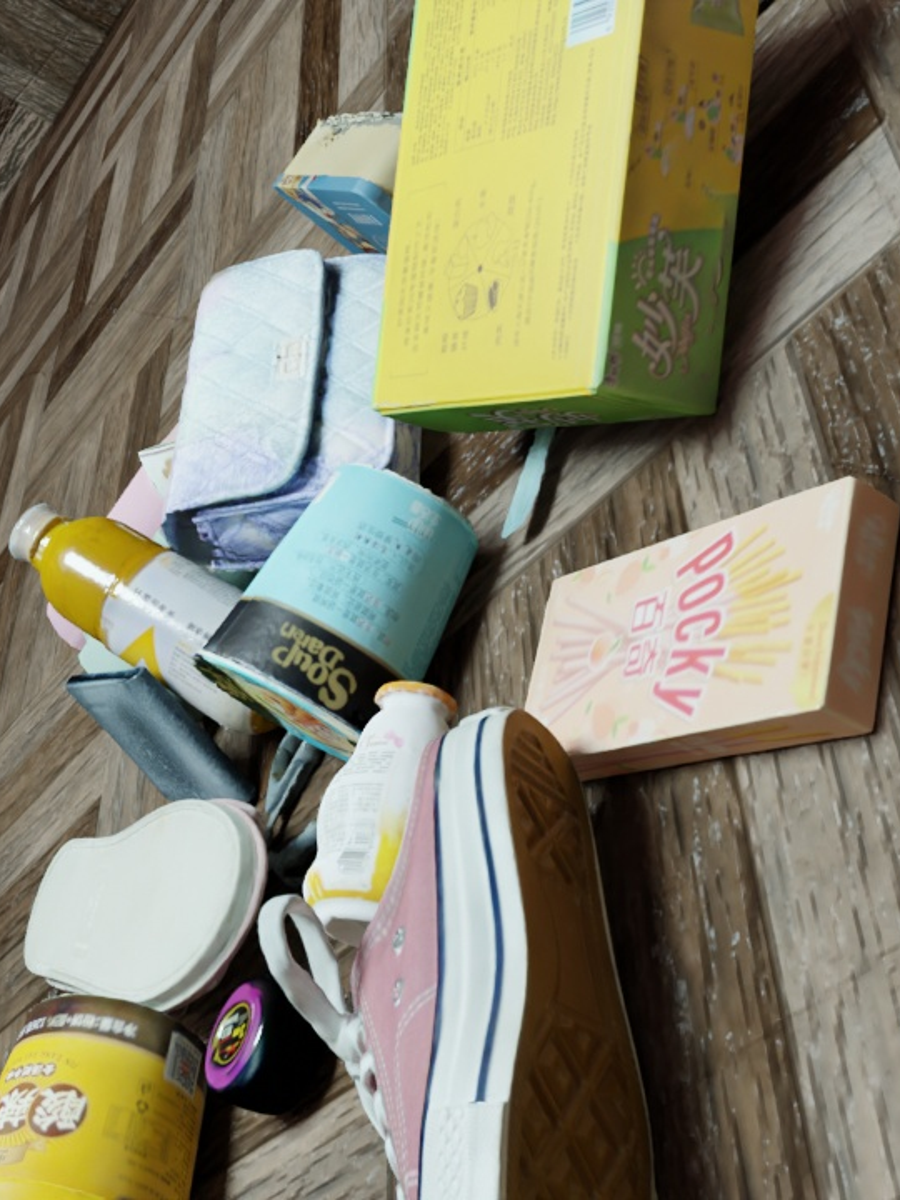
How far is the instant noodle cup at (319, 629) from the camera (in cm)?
72.3
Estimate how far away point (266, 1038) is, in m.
0.65
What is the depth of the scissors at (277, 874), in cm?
78.7
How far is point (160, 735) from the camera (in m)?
0.86
